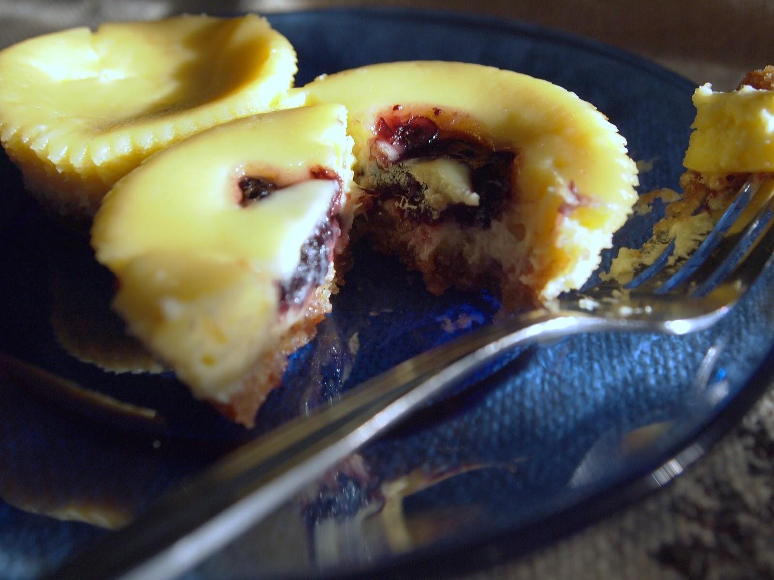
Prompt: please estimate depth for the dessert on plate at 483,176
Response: Around 18.6 cm.

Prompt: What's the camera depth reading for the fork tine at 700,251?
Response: Around 17.4 cm.

